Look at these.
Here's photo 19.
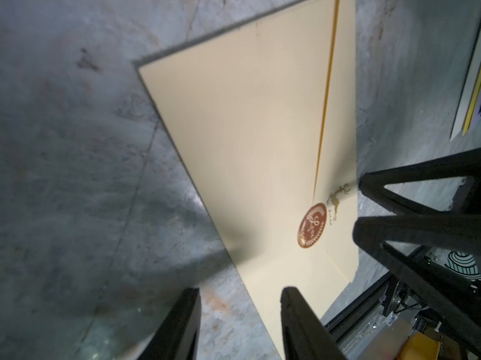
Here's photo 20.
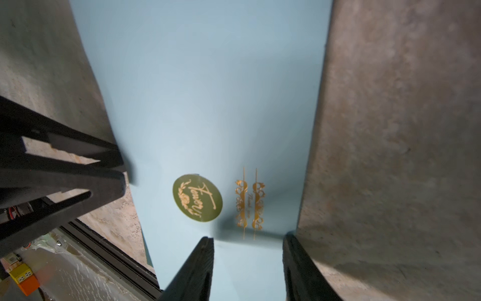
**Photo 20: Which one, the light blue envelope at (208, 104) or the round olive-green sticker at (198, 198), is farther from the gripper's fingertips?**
The light blue envelope

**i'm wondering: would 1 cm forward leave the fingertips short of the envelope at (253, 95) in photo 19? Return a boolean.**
True

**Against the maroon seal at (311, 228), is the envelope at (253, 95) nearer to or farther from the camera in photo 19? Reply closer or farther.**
Closer

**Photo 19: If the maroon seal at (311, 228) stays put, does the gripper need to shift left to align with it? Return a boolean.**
False

